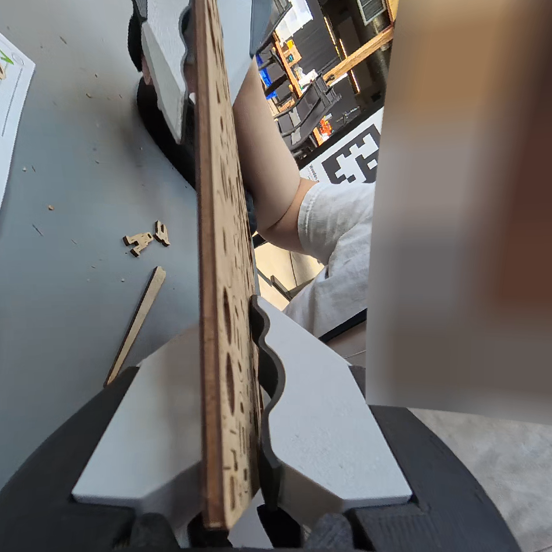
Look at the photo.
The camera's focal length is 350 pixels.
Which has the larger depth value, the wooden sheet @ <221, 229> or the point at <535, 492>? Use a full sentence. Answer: Comparing the wooden sheet @ <221, 229> with the point at <535, 492>, the object at greater depth is the point at <535, 492>.
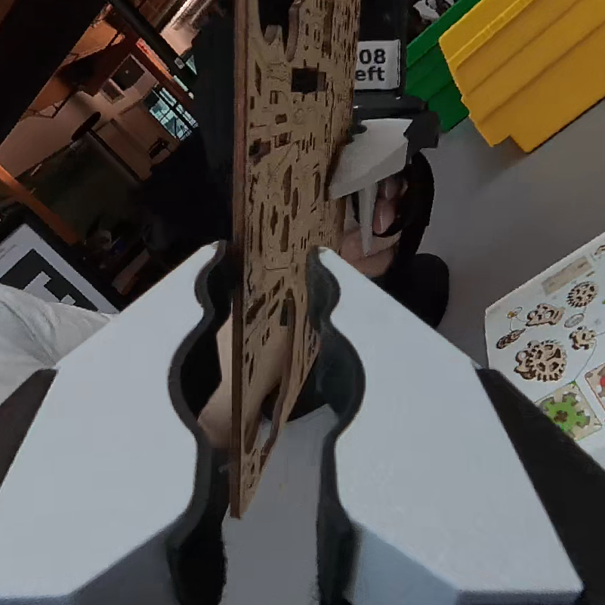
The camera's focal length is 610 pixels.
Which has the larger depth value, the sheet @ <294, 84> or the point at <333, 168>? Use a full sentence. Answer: Comparing the sheet @ <294, 84> with the point at <333, 168>, the object at greater depth is the point at <333, 168>.
